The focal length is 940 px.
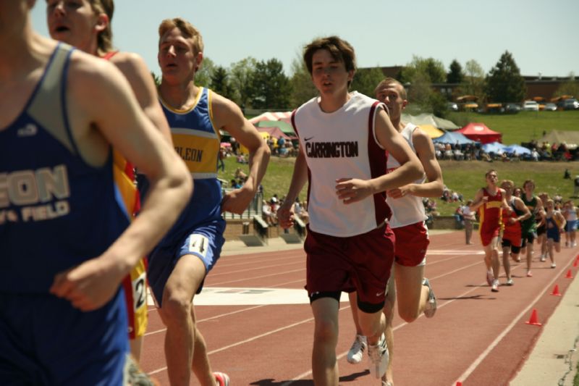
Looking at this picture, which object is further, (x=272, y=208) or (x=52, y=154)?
(x=272, y=208)

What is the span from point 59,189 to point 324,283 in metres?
3.67

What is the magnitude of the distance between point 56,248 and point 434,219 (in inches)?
1960

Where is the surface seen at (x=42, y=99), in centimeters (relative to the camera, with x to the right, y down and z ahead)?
(-67, -25, 254)

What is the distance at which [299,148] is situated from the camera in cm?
687

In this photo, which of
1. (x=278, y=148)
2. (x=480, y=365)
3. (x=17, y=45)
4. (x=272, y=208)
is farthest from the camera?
(x=278, y=148)

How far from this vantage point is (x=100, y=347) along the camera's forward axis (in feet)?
8.71

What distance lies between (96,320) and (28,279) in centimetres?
22

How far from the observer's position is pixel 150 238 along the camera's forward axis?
2.54 metres

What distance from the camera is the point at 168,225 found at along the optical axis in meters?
2.58

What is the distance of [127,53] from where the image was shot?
3887 mm

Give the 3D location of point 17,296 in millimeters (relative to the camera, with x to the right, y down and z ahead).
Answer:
(-767, 291, 2654)

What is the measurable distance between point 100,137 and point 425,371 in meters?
6.21

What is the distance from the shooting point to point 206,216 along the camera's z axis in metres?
5.65

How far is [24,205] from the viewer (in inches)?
102

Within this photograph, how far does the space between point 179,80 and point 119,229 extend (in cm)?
295

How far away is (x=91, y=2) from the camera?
12.4ft

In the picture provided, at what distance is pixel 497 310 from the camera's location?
45.1 ft

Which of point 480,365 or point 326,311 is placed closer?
point 326,311

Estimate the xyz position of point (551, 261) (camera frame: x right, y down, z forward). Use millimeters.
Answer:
(6834, 1777, 24625)

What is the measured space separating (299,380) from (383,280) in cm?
182

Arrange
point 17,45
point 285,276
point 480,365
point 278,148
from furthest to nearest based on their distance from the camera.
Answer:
point 278,148 → point 285,276 → point 480,365 → point 17,45

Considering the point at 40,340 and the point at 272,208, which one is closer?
the point at 40,340
